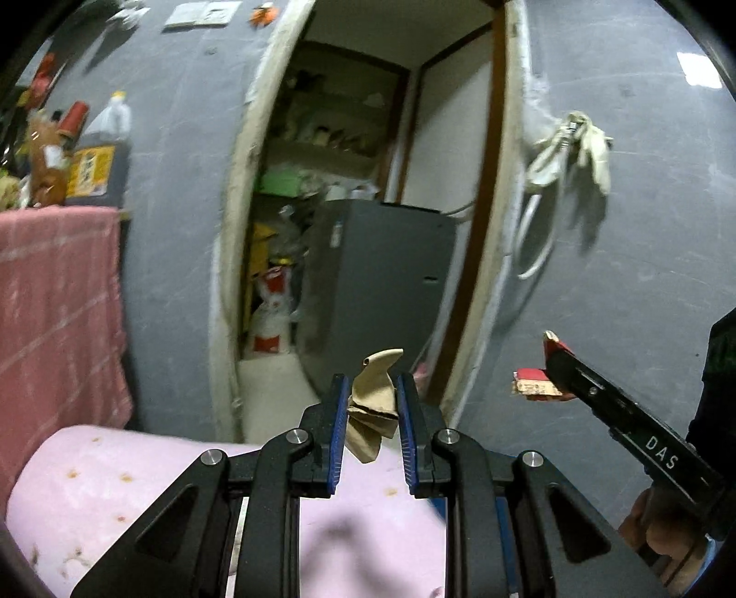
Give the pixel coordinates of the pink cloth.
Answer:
(138,488)

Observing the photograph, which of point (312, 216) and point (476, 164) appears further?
point (312, 216)

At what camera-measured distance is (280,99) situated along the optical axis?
1.401 m

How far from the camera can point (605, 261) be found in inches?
21.14

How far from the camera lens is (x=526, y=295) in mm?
792

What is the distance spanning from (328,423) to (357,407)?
0.093 feet

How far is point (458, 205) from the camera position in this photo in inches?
46.31

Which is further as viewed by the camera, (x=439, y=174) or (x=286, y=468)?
(x=439, y=174)

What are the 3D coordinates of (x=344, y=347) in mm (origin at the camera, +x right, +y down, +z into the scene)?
(-98, 145, 1094)

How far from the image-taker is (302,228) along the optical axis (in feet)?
4.725

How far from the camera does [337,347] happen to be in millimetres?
1084

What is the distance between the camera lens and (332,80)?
4.818 ft

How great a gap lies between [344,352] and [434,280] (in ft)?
1.560

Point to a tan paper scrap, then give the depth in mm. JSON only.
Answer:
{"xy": [373, 405], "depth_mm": 107}

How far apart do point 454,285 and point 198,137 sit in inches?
41.77

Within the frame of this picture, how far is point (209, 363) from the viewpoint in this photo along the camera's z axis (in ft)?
1.855

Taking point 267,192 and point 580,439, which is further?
point 267,192

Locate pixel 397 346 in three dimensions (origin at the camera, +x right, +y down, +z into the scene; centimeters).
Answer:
(11.8, 15.4, 119.0)

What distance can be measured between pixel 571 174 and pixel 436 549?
36.52 inches
